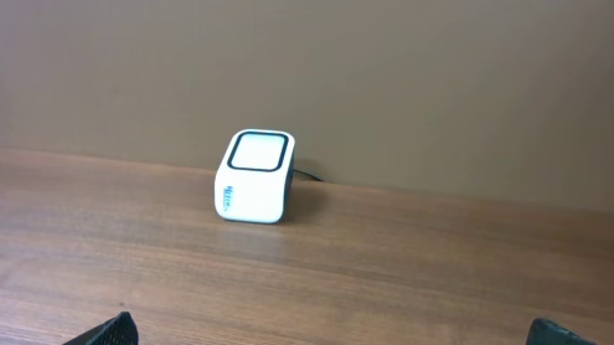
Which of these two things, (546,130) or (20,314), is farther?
(546,130)

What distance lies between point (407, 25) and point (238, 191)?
310 millimetres

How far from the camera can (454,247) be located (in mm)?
470

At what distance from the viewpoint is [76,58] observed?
2.176 feet

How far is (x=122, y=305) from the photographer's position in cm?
37.4

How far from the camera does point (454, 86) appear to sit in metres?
0.55

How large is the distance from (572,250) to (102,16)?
2.385 ft

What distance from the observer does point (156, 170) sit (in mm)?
670

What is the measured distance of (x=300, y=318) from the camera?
360mm

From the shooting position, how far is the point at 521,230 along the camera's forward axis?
510 millimetres

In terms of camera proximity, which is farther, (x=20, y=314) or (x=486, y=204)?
(x=486, y=204)

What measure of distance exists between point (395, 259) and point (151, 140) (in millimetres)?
459

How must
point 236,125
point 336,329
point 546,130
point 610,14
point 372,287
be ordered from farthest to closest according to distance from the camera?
point 236,125 > point 546,130 > point 610,14 > point 372,287 > point 336,329

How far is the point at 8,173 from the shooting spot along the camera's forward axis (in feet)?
2.13

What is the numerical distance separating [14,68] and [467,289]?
2.519 ft

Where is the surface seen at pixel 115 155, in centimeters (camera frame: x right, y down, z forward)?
(-33.0, -2.8, 71.9)

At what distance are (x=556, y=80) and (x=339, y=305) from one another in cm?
41.5

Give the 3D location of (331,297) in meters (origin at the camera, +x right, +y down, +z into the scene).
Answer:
(0.025, 0.122, 0.387)

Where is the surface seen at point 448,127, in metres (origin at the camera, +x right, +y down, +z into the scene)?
(0.205, -0.065, 0.572)

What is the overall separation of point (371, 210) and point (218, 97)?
29.1 cm

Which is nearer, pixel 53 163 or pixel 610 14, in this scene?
pixel 610 14

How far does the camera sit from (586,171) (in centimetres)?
55.1

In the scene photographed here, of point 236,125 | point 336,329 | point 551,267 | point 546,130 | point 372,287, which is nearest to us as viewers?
point 336,329
